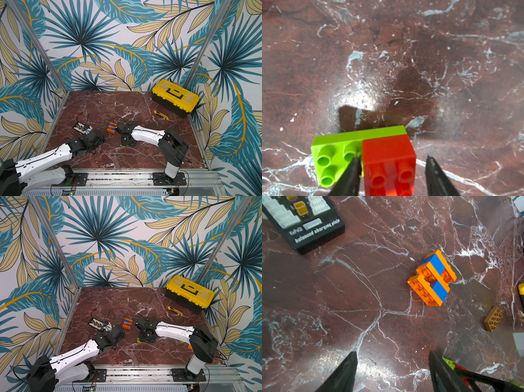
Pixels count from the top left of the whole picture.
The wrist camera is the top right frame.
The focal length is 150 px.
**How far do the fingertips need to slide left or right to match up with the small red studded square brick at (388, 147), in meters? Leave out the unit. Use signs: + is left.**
+0.003

